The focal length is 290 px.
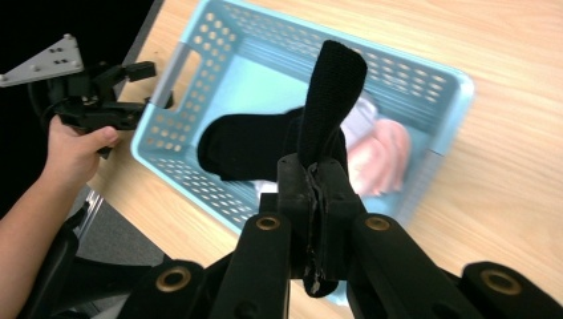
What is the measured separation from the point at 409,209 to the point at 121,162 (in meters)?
0.424

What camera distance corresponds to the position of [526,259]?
25.9 cm

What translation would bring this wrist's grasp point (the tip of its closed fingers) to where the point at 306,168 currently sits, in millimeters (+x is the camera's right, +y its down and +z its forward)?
(0, -5, -8)

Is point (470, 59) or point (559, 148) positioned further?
point (470, 59)

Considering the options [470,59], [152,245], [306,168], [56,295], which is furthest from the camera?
[152,245]

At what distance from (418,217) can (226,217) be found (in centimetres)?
19.6

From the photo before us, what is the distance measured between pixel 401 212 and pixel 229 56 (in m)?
0.295

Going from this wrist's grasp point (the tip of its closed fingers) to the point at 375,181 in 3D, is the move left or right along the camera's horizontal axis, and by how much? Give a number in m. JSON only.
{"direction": "right", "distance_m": 0.087}

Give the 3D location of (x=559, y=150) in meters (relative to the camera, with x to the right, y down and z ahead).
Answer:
(0.252, -0.009, 0.259)

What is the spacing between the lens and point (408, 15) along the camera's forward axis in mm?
320

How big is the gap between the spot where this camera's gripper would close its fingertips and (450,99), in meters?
0.196

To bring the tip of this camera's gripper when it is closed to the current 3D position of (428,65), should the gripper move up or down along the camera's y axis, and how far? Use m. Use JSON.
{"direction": "up", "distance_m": 0.084}

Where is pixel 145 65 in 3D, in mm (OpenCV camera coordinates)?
(-193, -136, 411)

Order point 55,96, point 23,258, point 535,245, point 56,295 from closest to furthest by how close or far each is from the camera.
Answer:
point 535,245, point 55,96, point 23,258, point 56,295

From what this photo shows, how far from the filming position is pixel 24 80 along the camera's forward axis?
0.295m

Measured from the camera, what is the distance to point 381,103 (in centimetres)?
31.7

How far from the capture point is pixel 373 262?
6.1 centimetres

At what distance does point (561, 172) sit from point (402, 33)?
20.0 centimetres

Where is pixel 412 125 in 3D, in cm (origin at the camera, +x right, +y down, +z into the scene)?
(14.0, -3.7, 30.4)

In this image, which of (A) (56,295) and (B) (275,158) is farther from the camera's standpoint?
(A) (56,295)

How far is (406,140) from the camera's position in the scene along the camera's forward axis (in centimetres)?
29.1

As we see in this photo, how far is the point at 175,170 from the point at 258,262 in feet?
1.009

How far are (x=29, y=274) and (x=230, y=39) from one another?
1.386ft

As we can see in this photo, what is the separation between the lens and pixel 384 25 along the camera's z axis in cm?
32.9

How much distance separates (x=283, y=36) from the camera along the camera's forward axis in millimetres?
324

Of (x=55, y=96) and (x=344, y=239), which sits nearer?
(x=344, y=239)

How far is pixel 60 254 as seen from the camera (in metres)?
0.410
